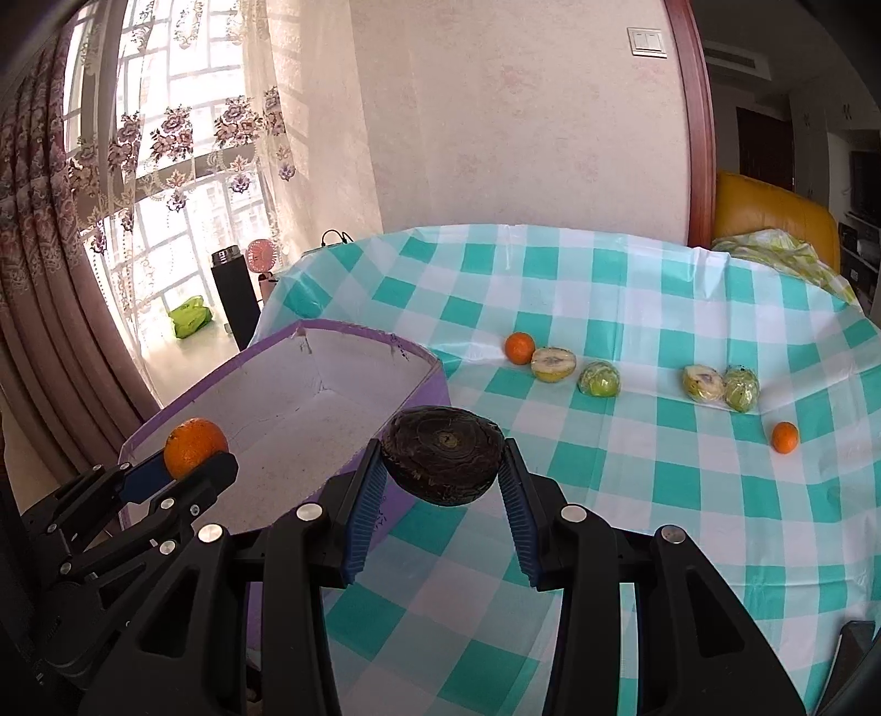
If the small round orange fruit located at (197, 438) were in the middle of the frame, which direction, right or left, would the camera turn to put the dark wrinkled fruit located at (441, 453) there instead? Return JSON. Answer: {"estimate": "right"}
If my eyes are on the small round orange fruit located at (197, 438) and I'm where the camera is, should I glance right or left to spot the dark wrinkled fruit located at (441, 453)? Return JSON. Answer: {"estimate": "right"}
